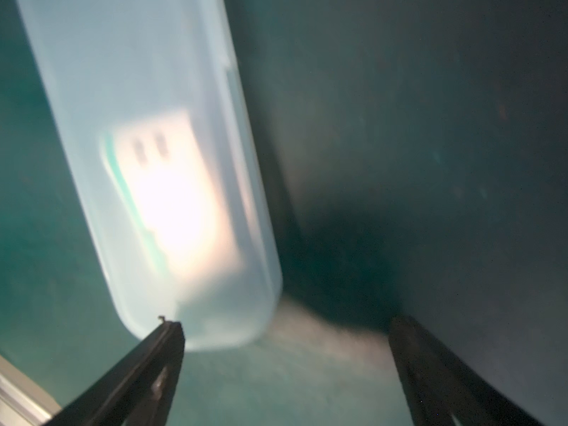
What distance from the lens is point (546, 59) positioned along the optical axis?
73mm

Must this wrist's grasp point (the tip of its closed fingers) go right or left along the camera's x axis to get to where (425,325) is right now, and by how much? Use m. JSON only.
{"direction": "right", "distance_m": 0.052}

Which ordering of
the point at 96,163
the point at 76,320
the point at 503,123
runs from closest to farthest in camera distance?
the point at 503,123 → the point at 96,163 → the point at 76,320

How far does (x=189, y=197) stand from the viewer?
99mm

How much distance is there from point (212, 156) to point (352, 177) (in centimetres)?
5.5

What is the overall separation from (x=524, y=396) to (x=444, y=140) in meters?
0.098

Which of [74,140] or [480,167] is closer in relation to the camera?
[480,167]

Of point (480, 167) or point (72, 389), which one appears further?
point (72, 389)

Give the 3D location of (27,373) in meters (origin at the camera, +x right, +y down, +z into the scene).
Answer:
(-0.160, 0.094, 0.149)

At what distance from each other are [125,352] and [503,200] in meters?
0.184

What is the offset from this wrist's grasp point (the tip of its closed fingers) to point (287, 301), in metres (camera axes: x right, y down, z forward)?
(-0.003, -0.013, 0.010)

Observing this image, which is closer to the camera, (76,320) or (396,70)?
(396,70)

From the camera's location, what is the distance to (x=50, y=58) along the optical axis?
0.332 ft

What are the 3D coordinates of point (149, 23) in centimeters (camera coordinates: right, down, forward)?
(-5.1, -6.7, 8.8)

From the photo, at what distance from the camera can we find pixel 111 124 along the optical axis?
0.100 m

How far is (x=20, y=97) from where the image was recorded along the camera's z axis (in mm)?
110

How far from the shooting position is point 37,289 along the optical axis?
13.3 centimetres

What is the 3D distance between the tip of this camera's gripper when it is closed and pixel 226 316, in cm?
3.4

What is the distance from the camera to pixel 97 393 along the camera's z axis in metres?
0.061

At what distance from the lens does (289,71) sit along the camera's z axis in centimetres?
8.7

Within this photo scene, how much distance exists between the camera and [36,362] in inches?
5.73

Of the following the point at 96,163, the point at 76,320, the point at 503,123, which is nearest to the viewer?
the point at 503,123

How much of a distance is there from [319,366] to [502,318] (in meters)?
0.074

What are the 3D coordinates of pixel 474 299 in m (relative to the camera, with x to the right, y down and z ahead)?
(0.072, 0.030, 0.091)

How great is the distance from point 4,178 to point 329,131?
16.5 centimetres

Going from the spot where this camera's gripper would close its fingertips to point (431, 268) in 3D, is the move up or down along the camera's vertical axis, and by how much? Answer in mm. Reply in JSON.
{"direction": "up", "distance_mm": 29}

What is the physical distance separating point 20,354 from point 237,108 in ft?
0.642
